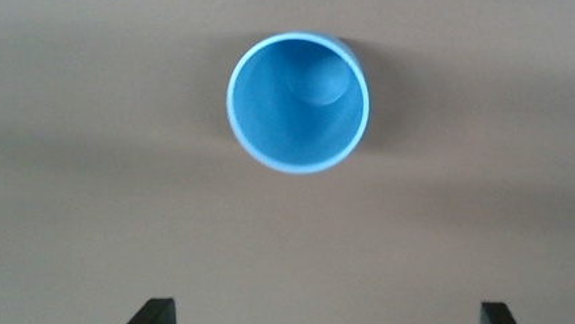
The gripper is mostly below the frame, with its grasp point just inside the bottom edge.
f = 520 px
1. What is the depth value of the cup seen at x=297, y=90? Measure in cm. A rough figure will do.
38
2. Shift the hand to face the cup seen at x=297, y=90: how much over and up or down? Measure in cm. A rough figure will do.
4 to the left / 6 up
